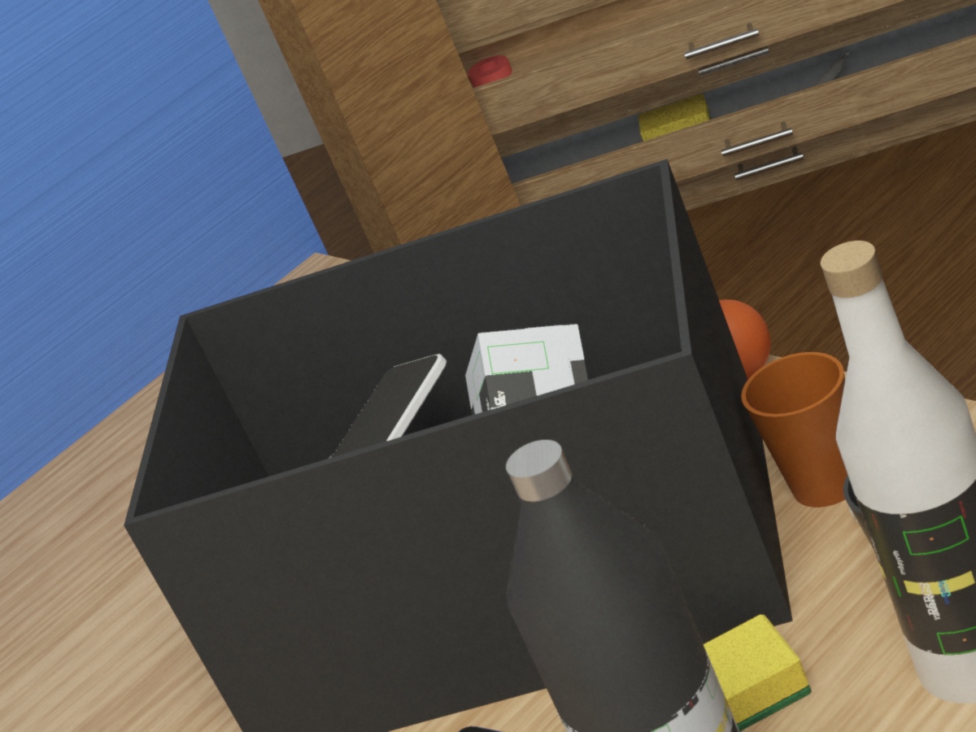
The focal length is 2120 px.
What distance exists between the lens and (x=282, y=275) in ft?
6.802

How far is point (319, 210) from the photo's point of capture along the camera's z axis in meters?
3.763

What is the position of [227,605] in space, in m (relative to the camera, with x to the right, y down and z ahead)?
(-0.171, 0.157, 1.388)

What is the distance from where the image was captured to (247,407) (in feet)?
5.282

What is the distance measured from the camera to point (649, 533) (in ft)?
3.648

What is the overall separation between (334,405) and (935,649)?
21.20 inches

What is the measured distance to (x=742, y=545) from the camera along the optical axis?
4.446 feet

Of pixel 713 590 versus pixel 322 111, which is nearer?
pixel 713 590

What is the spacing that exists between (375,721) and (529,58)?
1929 mm

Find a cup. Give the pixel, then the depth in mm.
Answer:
[803, 429], 1428 mm

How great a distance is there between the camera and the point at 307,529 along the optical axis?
4.441ft

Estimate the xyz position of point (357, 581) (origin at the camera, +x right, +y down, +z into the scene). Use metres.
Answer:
(-0.085, 0.140, 1.376)

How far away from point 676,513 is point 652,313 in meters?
0.254

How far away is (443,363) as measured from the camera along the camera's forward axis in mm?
1497

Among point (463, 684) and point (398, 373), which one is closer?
point (463, 684)

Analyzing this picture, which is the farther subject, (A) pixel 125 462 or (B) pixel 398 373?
(A) pixel 125 462

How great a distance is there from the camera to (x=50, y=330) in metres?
1.914

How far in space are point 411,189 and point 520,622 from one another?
1.838 m
